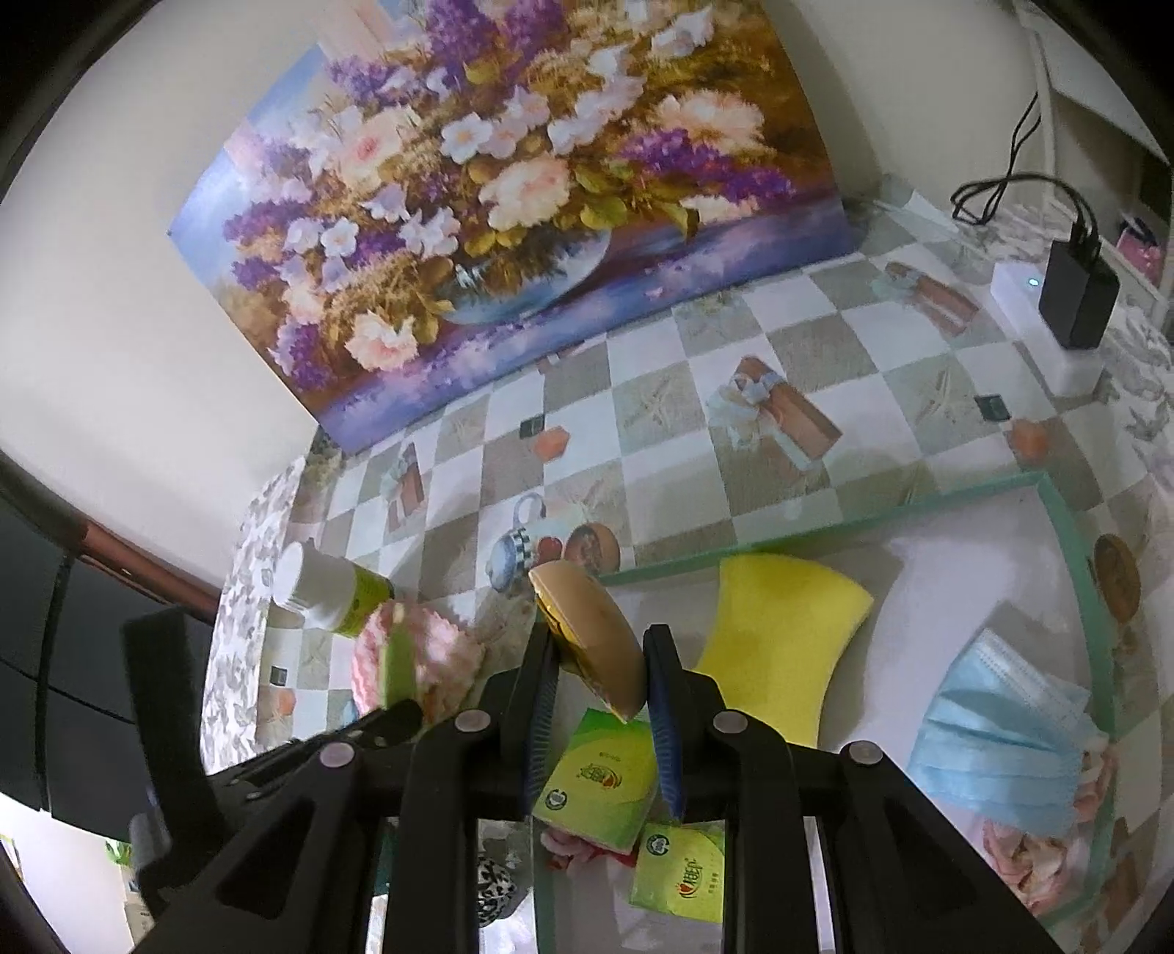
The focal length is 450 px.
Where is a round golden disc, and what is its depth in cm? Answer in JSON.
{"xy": [588, 631], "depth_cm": 10.4}
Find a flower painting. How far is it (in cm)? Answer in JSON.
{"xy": [513, 183], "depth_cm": 28.0}
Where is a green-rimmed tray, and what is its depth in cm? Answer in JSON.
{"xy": [831, 536], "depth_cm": 20.3}
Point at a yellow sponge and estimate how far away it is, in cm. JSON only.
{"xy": [786, 631], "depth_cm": 18.0}
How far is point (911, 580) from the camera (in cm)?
18.4
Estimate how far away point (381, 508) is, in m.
0.420
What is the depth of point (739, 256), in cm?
31.6
